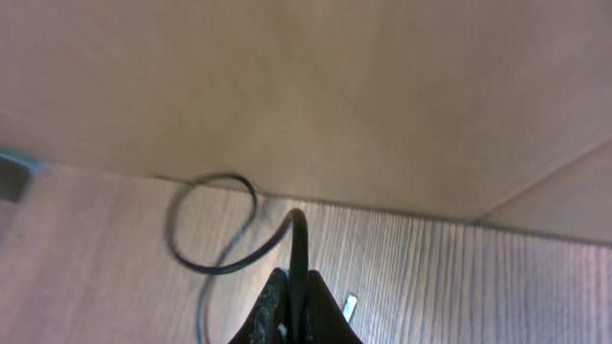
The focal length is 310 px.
(1) What's the range from the camera to point 172,220?
Solution: Along the camera's viewing axis, point 172,220 is 37.8 cm out.
(2) Point 394,297 further away than point 259,98? Yes or no?
Solution: Yes
(3) Which is closer: point 251,306, point 138,212?
Solution: Between point 251,306 and point 138,212, the one that comes first in depth is point 251,306.
(4) What's the depth of point 260,124 in this frame?
Solution: The scene depth at point 260,124 is 17.1 cm.
(5) Camera distance of point 264,162?
Solution: The depth of point 264,162 is 23.5 cm.
